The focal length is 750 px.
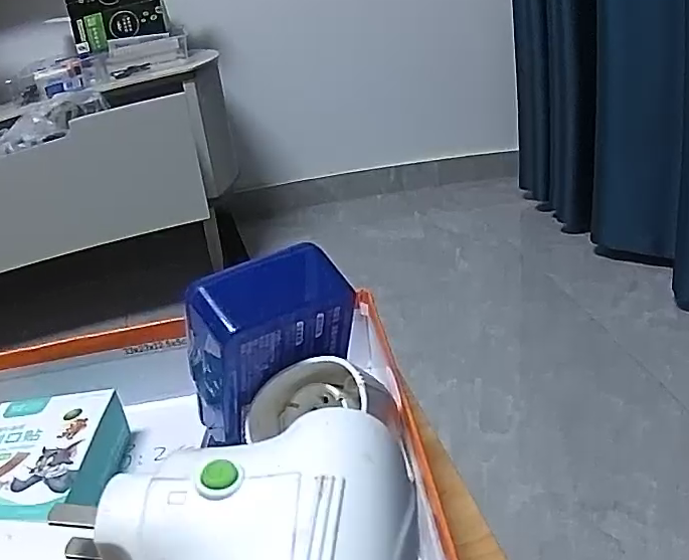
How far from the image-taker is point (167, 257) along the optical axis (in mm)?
1621

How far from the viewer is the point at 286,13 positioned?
1627 millimetres

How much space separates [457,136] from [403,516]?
177.4 centimetres

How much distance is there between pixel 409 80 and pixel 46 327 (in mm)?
985

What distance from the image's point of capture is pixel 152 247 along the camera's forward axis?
1.687 meters

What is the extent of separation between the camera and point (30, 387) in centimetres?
39.6

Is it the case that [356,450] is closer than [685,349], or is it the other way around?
[356,450]

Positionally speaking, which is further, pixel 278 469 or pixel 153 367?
pixel 153 367

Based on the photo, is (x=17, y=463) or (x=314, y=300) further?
(x=17, y=463)

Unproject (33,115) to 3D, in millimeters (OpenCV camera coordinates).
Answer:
(-526, -313, 1216)

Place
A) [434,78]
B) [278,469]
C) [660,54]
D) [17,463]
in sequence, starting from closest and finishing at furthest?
[278,469], [17,463], [660,54], [434,78]

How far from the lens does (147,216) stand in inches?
50.50

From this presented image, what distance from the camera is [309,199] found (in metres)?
1.823

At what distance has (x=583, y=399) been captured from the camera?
3.374 ft

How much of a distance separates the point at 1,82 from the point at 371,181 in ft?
2.948

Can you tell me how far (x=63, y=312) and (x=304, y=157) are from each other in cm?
67.0

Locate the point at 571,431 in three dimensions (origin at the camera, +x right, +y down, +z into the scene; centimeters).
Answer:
(30.7, 19.3, 96.3)

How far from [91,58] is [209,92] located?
274 mm

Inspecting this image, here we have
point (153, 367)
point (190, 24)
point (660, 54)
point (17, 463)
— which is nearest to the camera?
point (17, 463)

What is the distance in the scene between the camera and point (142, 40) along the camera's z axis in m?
1.469

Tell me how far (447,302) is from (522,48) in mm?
669

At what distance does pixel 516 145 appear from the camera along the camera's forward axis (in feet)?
6.132

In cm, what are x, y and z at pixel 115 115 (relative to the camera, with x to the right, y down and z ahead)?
(-36.9, -28.8, 119.3)
